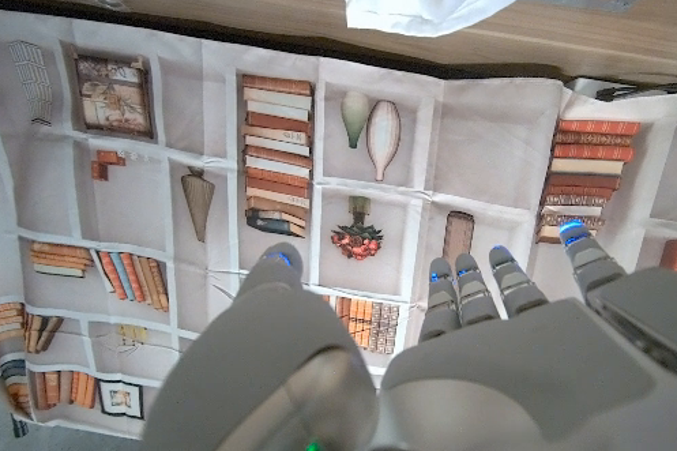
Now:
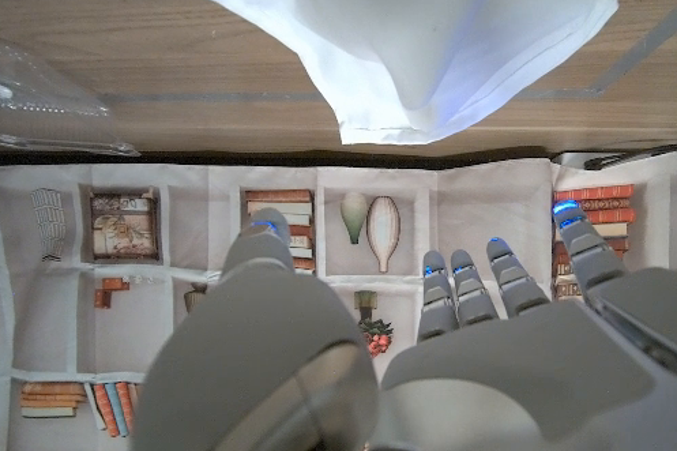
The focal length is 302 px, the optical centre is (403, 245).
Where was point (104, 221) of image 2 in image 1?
[92, 88]
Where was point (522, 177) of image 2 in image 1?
[530, 99]
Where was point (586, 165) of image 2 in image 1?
[598, 94]
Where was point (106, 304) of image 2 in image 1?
[104, 177]
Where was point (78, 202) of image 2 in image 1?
[61, 62]
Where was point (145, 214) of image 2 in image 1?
[135, 86]
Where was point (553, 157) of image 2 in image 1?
[567, 81]
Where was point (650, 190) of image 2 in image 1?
[655, 130]
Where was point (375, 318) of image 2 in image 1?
[367, 223]
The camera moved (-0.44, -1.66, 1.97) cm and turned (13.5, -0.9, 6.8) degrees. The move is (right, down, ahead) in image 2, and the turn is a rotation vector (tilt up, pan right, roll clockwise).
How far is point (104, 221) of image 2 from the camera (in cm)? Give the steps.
Match in image 1: (92, 88)
Lens distortion: small, but non-square pixels can throw off triangulation
Estimated depth ≈ 58.2 cm
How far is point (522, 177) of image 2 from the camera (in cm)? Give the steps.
Match in image 1: (530, 99)
Lens distortion: small, but non-square pixels can throw off triangulation
Estimated depth ≈ 46.9 cm
